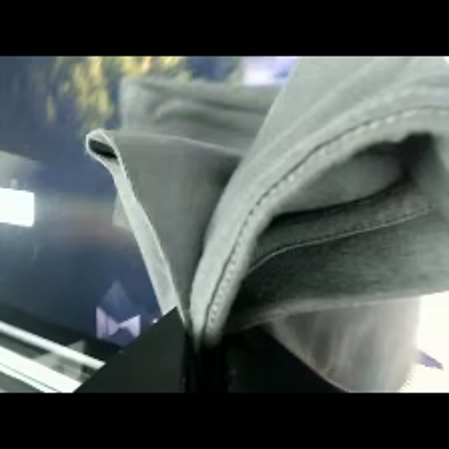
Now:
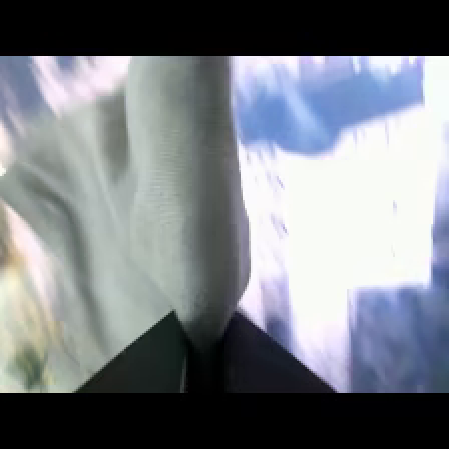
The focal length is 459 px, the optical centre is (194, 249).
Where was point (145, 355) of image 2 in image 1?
on the gripper
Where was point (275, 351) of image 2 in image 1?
on the gripper
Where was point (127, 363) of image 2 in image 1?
on the gripper
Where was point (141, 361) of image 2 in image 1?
on the gripper
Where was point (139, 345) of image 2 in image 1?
on the gripper
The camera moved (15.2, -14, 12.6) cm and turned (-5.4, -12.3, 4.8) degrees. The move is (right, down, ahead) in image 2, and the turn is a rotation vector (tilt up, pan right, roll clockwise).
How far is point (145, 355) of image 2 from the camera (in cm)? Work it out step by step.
Same point in image 1: it moves with the camera, so can't triangulate
Depth ≈ 13.6 cm
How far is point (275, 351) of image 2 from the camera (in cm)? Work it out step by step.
Same point in image 1: it moves with the camera, so can't triangulate
Depth ≈ 14.7 cm
